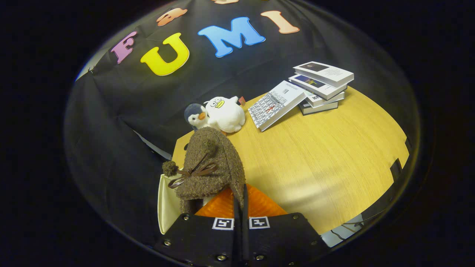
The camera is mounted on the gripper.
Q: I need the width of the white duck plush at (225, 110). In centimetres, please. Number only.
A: 15.3
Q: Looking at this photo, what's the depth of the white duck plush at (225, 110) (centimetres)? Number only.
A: 49.9
